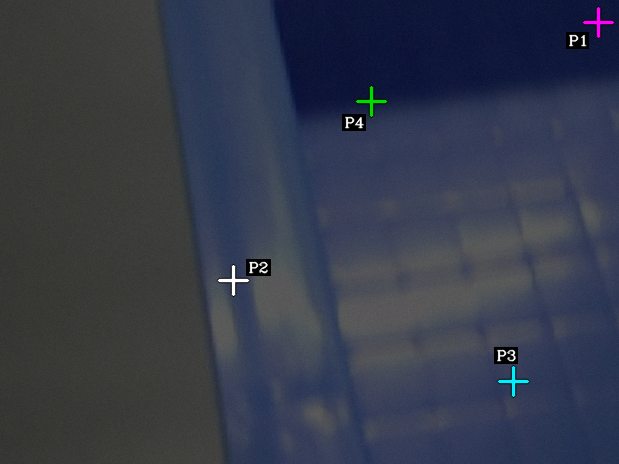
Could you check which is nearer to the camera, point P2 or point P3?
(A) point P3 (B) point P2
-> B
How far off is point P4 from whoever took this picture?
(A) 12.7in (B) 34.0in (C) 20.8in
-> A
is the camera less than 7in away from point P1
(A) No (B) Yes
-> A
